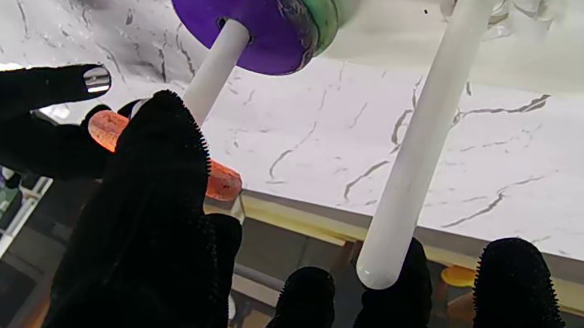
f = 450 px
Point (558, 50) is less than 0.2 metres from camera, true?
yes
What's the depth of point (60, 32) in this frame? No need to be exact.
About 0.38 metres.
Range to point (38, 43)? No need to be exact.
0.43 metres or so.
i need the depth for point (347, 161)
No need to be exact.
About 0.37 metres.
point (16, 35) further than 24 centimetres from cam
yes
